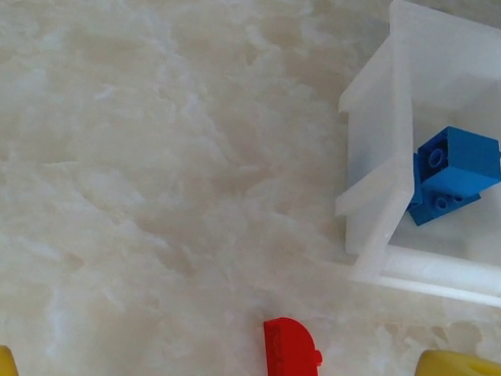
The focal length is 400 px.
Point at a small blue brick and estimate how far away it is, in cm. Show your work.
Pixel: (457, 160)
Edges: (454, 194), (466, 132)
Apparent size = √((466 − 454)² + (194 − 132)²) = 63 px
Physical size ≈ 4.3 cm
Depth = focal length × physical size / apparent size = 400 × 4.3 / 63 = 27.3 cm
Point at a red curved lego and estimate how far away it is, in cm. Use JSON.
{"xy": [294, 361], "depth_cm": 22.4}
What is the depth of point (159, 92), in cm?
29.8
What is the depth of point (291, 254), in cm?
27.7
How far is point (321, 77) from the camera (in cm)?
33.2
